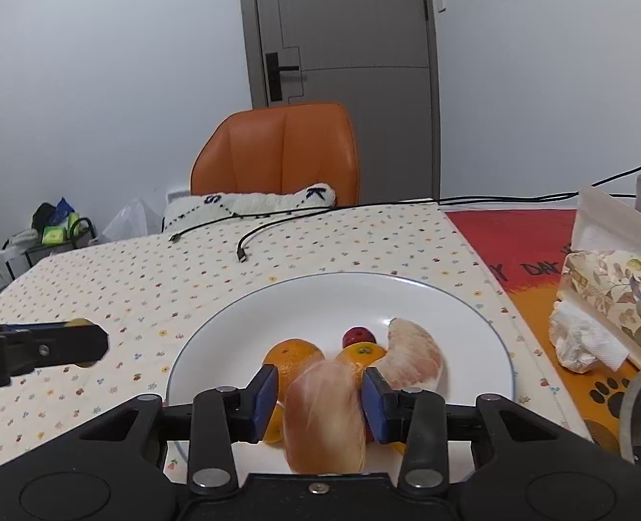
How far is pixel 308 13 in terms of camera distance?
1374 mm

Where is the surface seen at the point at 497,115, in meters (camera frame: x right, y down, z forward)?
(0.607, -0.512, 1.083)

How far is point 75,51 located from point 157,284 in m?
1.80

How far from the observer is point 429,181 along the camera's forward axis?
1.76 m

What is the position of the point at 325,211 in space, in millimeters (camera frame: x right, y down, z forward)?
(8, -75, 554)

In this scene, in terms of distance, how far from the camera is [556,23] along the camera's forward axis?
0.63 metres

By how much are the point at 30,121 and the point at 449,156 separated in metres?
2.23

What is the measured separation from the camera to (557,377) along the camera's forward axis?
0.669ft

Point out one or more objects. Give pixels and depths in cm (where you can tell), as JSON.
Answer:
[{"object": "plate", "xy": [357, 301], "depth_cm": 27.9}, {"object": "peeled pink pomelo segment", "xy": [325, 423], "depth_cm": 11.3}, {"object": "red mat", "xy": [517, 238], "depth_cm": 42.0}, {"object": "orange chair", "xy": [279, 151], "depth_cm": 92.6}, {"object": "small red fruit", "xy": [358, 336]}]

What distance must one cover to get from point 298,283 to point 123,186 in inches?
69.06

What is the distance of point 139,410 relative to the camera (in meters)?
0.08

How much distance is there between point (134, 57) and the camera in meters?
1.39

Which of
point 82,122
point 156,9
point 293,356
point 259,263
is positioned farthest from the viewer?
point 82,122

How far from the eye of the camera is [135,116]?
152.4 cm

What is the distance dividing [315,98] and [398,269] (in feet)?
4.63

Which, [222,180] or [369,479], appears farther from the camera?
[222,180]

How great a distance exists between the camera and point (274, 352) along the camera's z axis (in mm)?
212

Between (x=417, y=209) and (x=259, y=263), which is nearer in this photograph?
(x=259, y=263)
